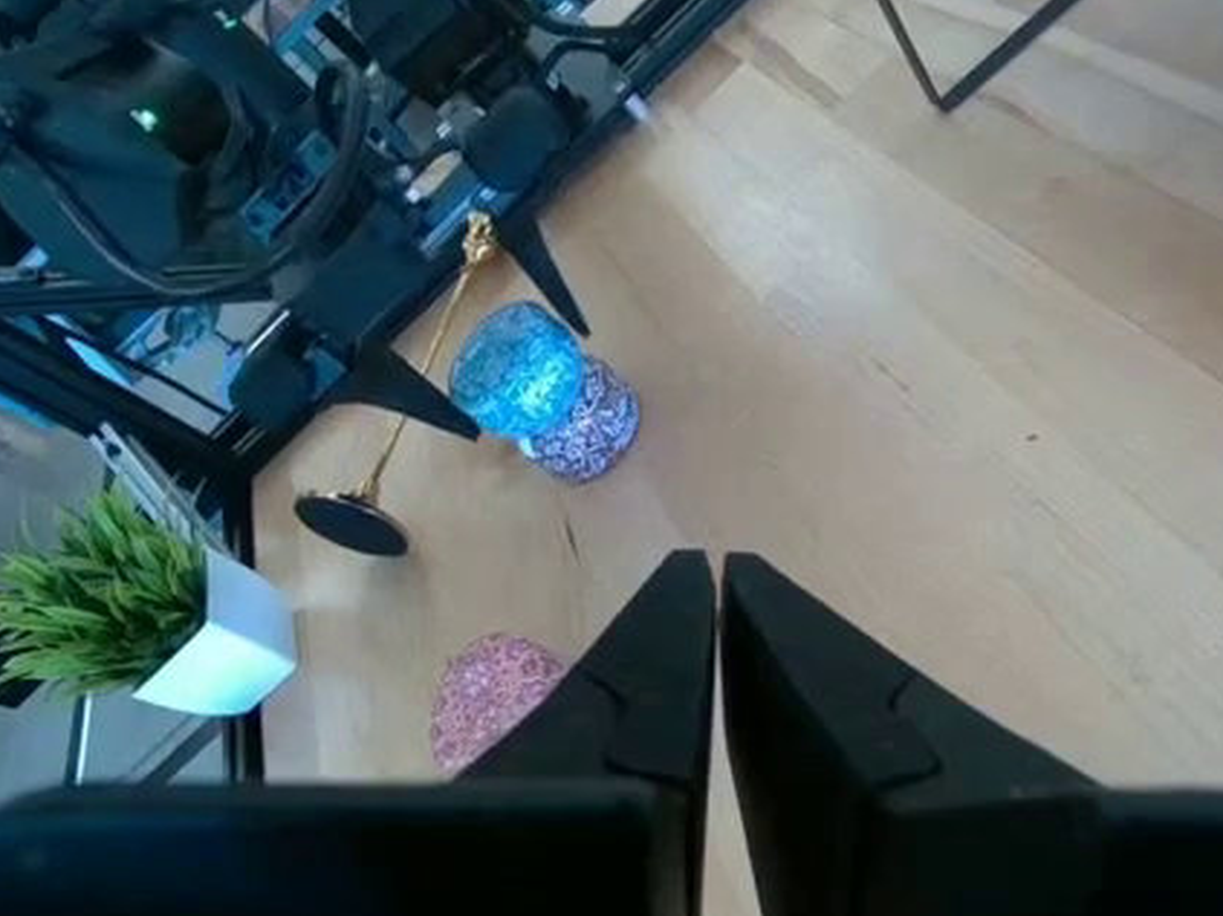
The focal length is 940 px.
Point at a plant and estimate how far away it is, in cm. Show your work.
Location: (91, 611)
Edge pixels: (58, 545), (141, 680)
Apparent span = √((141 − 58)² + (680 − 545)²) = 158 px
Physical span ≈ 8.3 cm
Distance from the camera = focal length × physical span ÷ apparent span = 940 × 8.3 ÷ 158 = 49.4 cm
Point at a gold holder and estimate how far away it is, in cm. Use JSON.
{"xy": [345, 515], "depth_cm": 51.6}
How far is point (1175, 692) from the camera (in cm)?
27.2
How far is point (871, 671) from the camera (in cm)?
7.5
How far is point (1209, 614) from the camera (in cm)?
27.6
